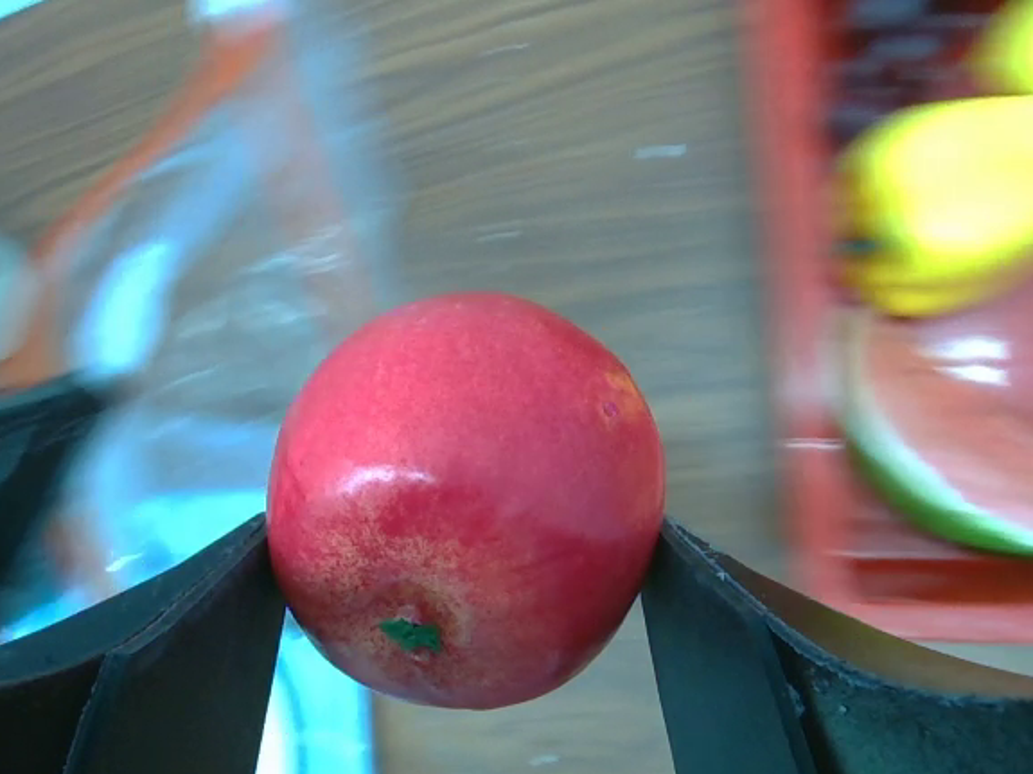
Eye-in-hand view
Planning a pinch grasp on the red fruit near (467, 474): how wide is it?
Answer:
0.067 metres
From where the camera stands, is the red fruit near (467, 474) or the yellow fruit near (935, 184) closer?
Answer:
The red fruit
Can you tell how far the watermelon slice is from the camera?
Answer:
0.297 metres
